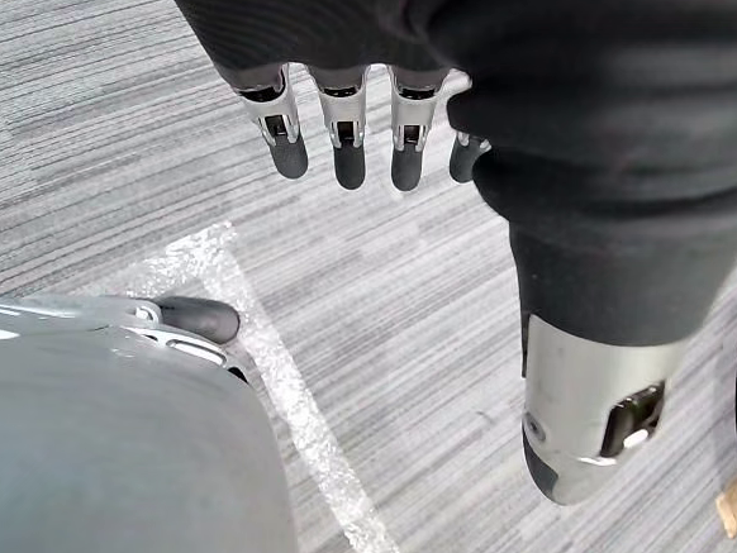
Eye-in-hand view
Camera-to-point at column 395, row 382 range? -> 59.9 cm.
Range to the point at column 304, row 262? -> 57.6 cm.
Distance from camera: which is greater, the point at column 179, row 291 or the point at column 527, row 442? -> The point at column 179, row 291.
